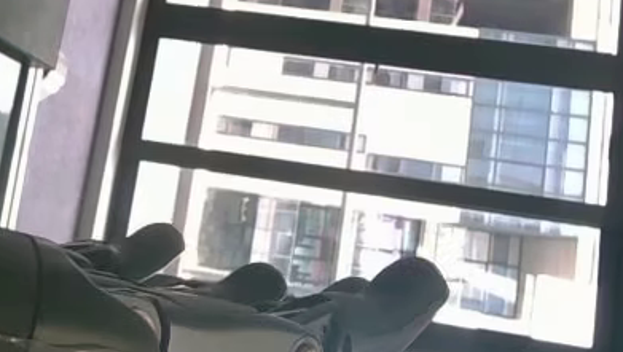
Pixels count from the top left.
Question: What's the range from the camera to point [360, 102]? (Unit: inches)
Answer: 93.7 in

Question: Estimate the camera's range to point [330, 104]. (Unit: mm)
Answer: 2392 mm

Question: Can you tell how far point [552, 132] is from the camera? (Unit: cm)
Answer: 228.6 cm

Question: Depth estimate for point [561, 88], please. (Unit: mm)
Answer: 2297 mm

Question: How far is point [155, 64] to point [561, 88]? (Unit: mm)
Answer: 1410 mm

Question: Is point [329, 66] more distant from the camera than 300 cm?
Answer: No

